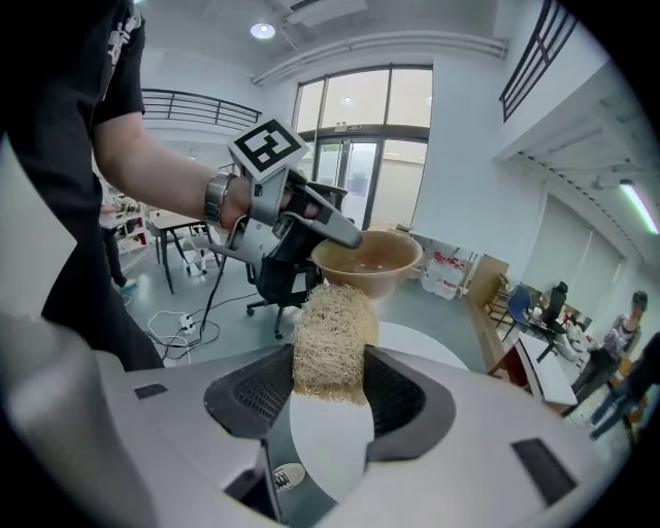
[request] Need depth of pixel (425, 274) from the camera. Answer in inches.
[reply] Roughly 86.4 inches.
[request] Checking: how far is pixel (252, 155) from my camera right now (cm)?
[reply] Roughly 11.9 centimeters.
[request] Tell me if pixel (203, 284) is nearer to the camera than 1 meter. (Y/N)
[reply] N.
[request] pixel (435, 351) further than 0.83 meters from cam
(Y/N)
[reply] N.
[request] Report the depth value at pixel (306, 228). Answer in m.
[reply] Roughly 0.182 meters.
